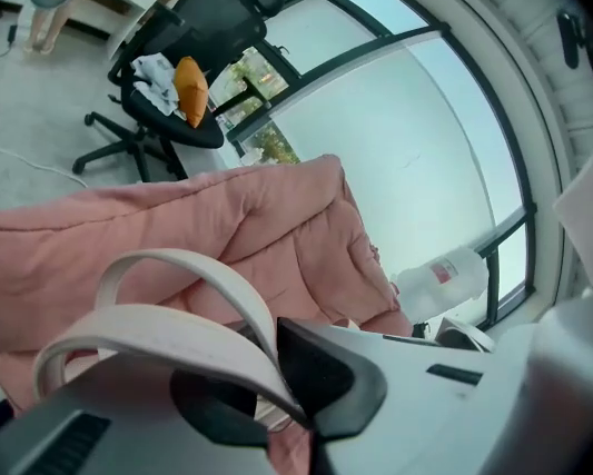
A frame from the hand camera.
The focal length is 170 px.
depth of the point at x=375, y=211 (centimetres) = 128
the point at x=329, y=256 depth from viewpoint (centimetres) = 47
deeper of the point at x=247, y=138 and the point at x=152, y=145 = point at x=247, y=138
